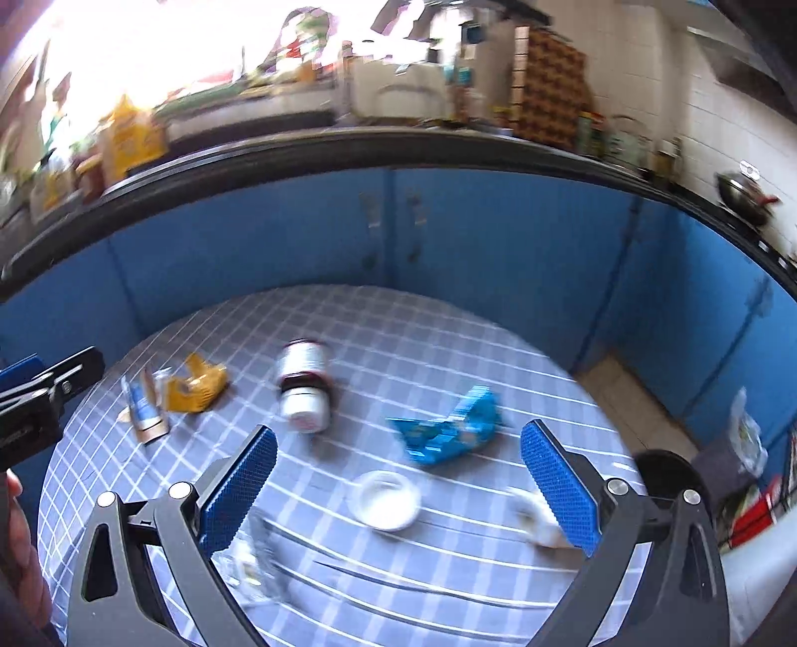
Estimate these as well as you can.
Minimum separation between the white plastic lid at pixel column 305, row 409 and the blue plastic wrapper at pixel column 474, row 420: 0.045 metres
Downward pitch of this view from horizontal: 39 degrees
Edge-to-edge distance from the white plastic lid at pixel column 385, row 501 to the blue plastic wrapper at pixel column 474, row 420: 0.014 metres
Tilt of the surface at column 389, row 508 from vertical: 72 degrees
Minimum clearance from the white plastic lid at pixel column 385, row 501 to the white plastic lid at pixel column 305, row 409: 0.044 metres
